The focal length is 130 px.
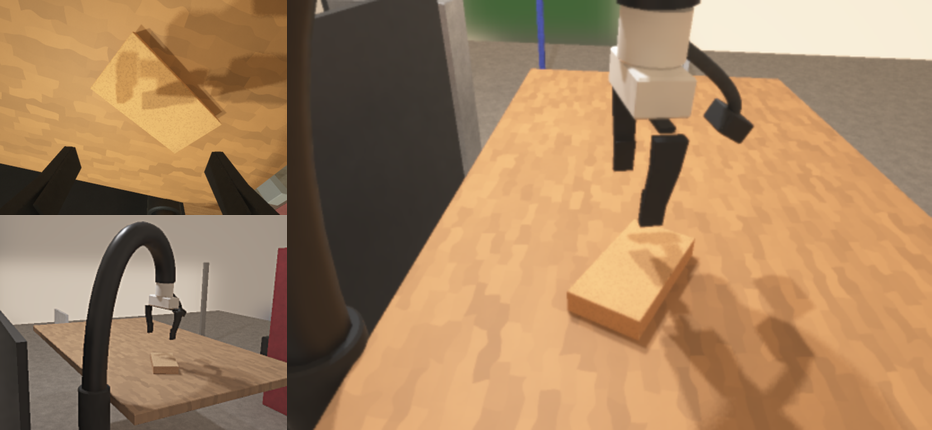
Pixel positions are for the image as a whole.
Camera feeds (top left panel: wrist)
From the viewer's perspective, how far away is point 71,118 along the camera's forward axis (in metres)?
0.22

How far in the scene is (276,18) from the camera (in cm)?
13.7

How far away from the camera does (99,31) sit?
0.505 feet

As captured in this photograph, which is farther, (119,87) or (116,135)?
(116,135)

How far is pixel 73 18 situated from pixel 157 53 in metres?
0.11

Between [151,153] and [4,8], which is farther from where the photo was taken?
[151,153]

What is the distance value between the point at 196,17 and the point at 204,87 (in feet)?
0.28

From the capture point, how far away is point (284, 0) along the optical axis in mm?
130

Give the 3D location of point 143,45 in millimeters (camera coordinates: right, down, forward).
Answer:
(0, -65, 133)

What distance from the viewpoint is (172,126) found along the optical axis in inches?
7.14

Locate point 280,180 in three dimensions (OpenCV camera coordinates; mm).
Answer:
(1394, 741, 1286)

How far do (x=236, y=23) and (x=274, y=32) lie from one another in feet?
0.15

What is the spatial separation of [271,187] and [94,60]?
1524 millimetres

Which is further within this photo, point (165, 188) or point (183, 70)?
point (165, 188)

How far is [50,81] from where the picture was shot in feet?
0.62

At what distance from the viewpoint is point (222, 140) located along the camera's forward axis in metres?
0.22

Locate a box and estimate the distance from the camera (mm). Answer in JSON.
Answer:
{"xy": [153, 96], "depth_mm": 161}

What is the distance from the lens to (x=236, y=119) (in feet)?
0.66
